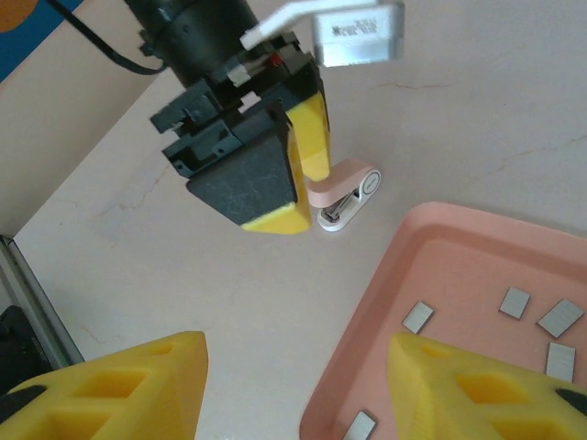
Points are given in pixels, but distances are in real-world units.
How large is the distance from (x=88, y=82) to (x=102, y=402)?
700 mm

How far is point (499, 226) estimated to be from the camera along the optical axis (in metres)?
0.226

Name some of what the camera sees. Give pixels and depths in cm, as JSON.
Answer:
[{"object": "staples", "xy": [417, 317], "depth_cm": 24.6}, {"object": "stapler", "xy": [346, 194], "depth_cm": 30.7}]

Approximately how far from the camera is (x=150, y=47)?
7.64 inches

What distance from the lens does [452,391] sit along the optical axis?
0.062 metres

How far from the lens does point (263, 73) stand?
0.198 meters

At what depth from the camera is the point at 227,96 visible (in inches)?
7.08

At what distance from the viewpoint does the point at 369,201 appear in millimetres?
316

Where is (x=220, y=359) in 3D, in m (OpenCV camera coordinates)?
(-0.059, 0.117, 0.300)

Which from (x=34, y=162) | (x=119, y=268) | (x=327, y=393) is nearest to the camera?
(x=327, y=393)

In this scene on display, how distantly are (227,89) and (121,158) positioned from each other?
413 millimetres

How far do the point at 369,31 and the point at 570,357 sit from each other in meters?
0.208

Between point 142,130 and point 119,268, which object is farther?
point 142,130

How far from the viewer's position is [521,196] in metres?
0.264

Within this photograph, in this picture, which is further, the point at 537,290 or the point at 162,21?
the point at 537,290

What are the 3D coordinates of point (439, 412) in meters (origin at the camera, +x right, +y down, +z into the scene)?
(0.026, 0.033, 0.062)

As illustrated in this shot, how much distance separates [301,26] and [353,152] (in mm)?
264

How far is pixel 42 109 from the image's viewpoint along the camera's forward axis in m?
0.584
